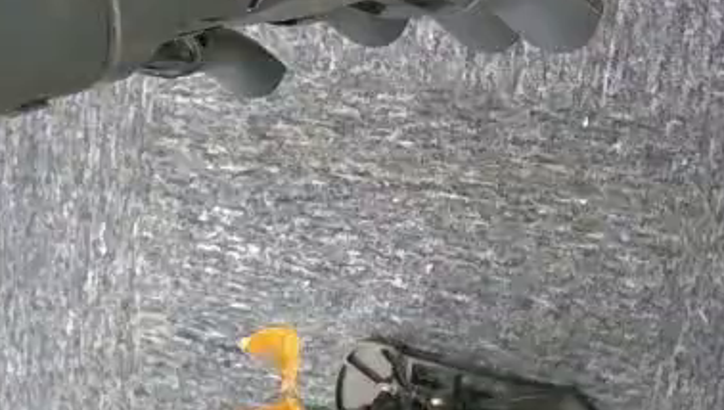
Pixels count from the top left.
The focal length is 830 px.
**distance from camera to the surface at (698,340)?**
about 60.5 cm

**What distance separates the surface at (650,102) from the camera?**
about 60.9 cm

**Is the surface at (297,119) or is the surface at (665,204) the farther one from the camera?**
the surface at (297,119)

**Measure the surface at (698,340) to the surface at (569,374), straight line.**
about 10.3 cm

